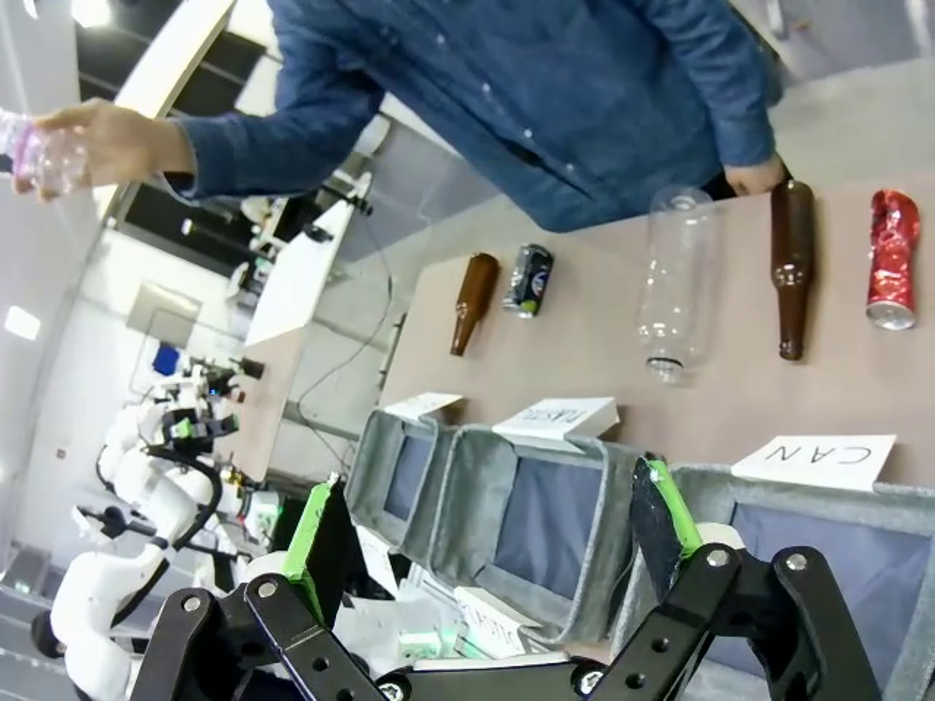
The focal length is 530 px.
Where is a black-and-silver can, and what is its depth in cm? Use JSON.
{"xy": [529, 279], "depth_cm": 82.9}
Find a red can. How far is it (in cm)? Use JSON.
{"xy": [890, 257], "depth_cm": 37.0}
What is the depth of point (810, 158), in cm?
143.1
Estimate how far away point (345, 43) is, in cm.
57.0
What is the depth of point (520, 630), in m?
0.52
